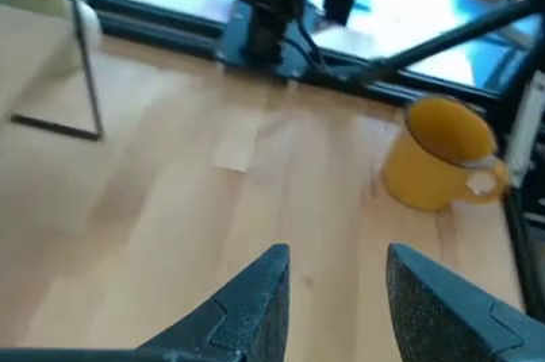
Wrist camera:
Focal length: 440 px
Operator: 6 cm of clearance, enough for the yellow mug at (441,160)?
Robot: No.
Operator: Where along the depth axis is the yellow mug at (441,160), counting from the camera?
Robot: 18.6 in.
